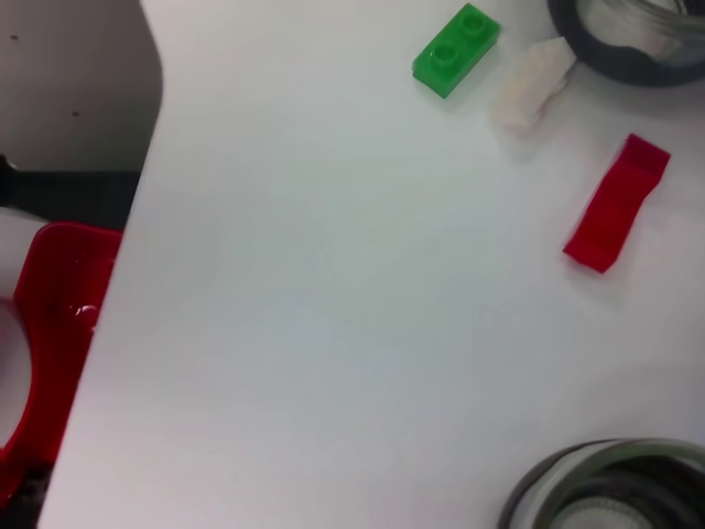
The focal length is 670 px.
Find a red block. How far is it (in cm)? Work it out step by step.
Pixel: (596, 243)
Edge pixels: (596, 192), (635, 214)
Apparent size = √((635 - 596)² + (214 - 192)²) = 45 px
Actual size ≈ 1.5 cm
Distance from the camera = focal length · actual size / apparent size = 670 · 1.5 / 45 = 22.3 cm
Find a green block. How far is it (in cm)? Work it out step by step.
Pixel: (468, 35)
Edge pixels: (438, 34), (473, 65)
Apparent size = √((473 - 438)² + (65 - 34)²) = 47 px
Actual size ≈ 1.7 cm
Distance from the camera = focal length · actual size / apparent size = 670 · 1.7 / 47 = 24.2 cm
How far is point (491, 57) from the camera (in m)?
0.25
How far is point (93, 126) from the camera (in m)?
0.87
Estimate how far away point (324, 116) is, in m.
0.25
